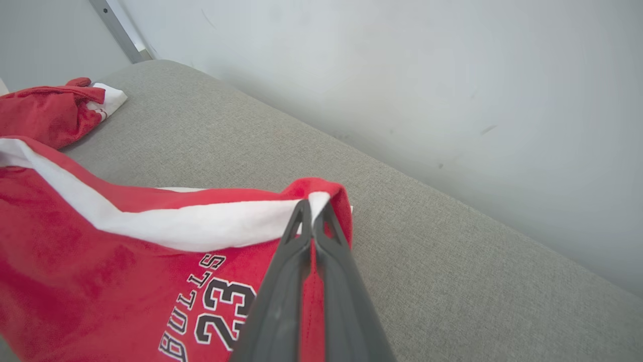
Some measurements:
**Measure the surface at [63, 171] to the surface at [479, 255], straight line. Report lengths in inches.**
12.9 inches.

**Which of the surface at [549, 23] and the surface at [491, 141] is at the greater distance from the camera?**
The surface at [491, 141].

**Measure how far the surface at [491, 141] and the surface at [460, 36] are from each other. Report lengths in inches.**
5.1 inches.

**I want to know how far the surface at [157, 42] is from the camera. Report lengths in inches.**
30.0 inches.

